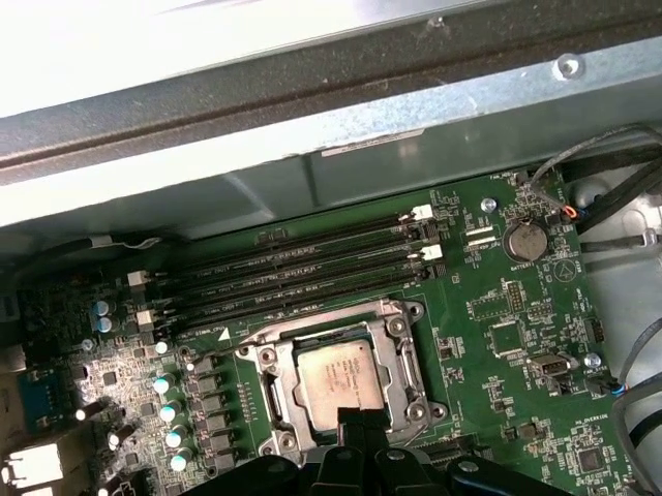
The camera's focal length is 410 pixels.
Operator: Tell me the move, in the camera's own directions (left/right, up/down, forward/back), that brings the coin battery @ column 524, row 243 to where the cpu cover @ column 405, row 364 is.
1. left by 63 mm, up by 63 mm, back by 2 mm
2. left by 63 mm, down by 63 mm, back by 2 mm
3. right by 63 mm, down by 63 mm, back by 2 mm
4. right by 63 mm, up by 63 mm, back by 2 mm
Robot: 2
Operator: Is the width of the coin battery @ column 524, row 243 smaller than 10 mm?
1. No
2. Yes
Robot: 1
